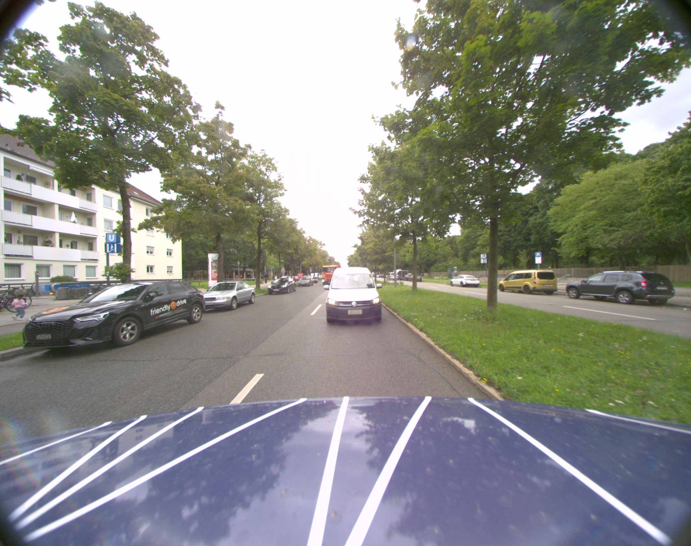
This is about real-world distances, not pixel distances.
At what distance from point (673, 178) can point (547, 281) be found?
792 centimetres

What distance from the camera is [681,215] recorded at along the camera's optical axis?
45.5ft

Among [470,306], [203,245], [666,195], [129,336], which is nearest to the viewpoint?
[129,336]

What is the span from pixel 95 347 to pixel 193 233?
11.8 meters

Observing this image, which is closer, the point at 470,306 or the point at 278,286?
the point at 470,306

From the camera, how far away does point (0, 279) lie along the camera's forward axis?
67.5 feet

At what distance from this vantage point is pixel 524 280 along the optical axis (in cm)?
1875

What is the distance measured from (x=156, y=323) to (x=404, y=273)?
58.3 m

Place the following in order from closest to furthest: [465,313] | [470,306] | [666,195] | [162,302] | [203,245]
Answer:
[162,302], [465,313], [470,306], [666,195], [203,245]

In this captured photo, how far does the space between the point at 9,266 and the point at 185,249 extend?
3337 centimetres

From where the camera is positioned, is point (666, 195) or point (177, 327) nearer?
point (177, 327)

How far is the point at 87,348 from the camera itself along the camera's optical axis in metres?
5.23

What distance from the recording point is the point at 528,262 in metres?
52.5

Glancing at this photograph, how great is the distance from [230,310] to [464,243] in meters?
74.9

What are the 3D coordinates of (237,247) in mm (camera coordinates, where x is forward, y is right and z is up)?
(52960, -23793, 6100)

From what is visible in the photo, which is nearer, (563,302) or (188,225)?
(563,302)

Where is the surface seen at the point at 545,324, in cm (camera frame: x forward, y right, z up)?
(666, 545, -134)

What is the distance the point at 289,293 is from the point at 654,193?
24.5 m

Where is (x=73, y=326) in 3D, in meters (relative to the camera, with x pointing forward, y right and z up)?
(5.15, -5.81, -1.08)

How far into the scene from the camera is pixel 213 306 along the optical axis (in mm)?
10903

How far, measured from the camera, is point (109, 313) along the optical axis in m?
5.62

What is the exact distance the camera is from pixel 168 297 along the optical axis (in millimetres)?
7504

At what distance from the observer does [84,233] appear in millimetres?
27323
